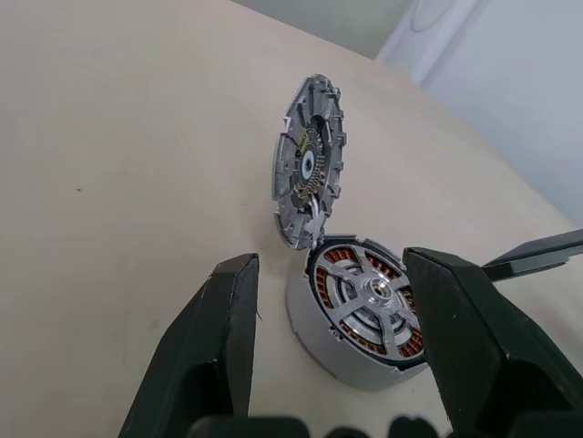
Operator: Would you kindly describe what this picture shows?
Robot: Two dark gripper fingers reach over a pale surface towards an opened round, motor-like device with copper windings, whose grey disc-shaped part stands upright beside it, while a dark tool tip comes in from the right.
Operator: In terms of distance from the camera, does the point at (219, 341) exceed the point at (333, 156)? Yes or no?
Robot: No
Operator: Between the point at (311, 159) and the point at (219, 341), what's the distance in cm?
Robot: About 13.3 cm
Operator: Check whether the distance from the camera to the point at (443, 270) exceeds 15 cm. Yes or no?
Robot: No
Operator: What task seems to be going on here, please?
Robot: Taking apart or assembling a motor-like device
Operator: Is the point at (311, 159) nearer than 11 cm to the camera or not? Yes or no?
Robot: No
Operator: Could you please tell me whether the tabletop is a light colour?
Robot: Yes, it is.
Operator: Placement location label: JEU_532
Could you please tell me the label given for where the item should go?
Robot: JEU_532
